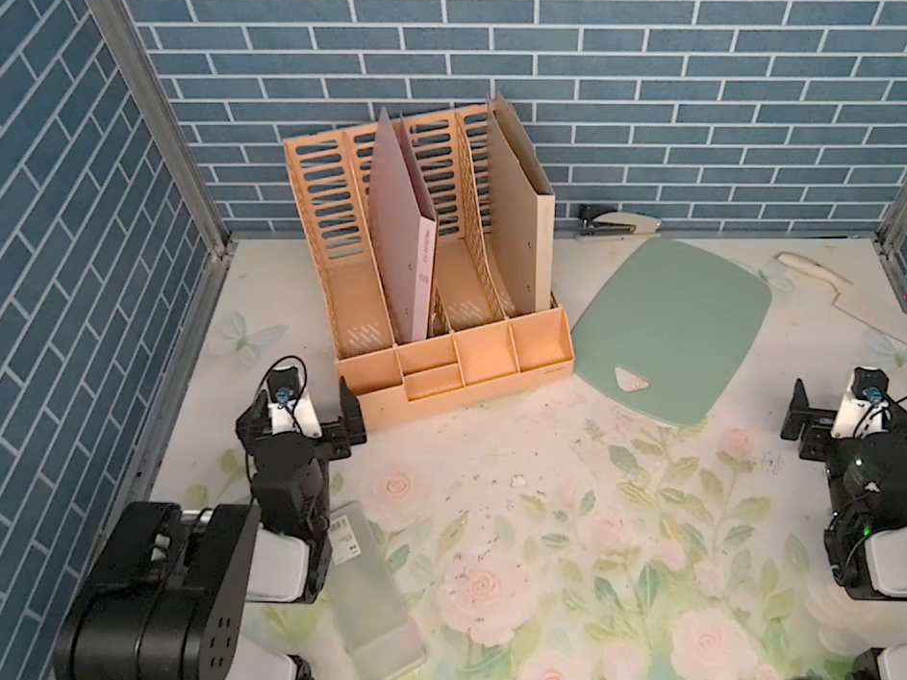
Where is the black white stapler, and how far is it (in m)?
(592, 218), 1.223 m
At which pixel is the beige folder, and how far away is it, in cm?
(522, 238), 97.4 cm
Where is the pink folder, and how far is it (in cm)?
(406, 267), 92.1 cm
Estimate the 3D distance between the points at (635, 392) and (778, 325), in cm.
27.0
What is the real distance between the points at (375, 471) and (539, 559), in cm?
24.9
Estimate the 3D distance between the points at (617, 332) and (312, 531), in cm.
55.3
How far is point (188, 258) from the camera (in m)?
1.195
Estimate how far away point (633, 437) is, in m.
0.991
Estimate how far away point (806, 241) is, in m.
1.261
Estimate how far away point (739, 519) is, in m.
0.917
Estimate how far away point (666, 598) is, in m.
0.855
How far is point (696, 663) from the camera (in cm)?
80.7
